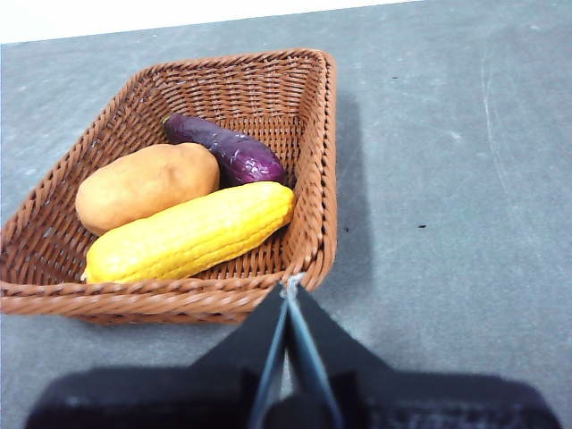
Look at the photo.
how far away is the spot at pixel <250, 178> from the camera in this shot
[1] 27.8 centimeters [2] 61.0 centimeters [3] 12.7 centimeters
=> 1
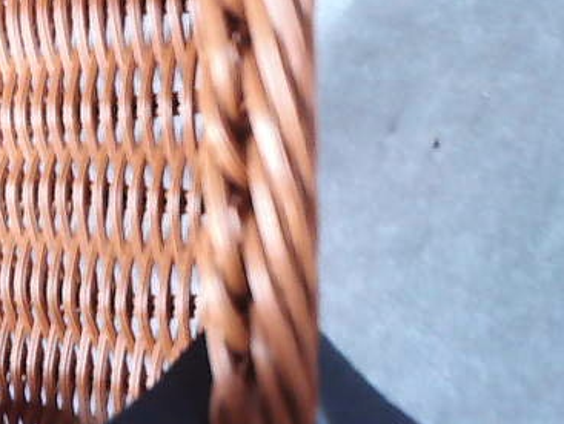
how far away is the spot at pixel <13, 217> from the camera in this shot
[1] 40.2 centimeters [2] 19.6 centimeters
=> 2
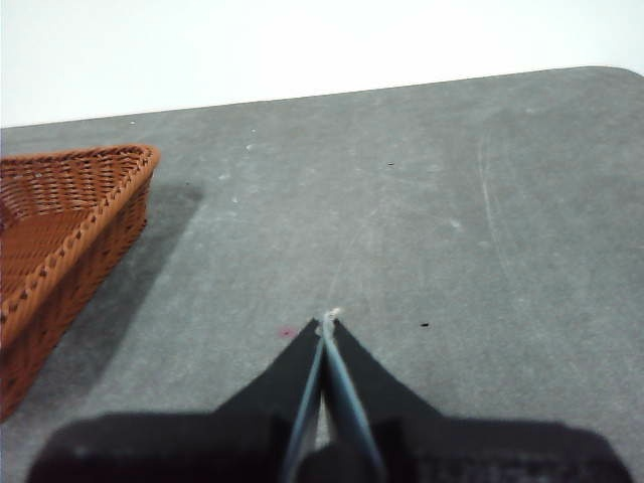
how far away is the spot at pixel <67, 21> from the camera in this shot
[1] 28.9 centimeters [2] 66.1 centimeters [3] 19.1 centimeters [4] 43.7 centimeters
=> 2
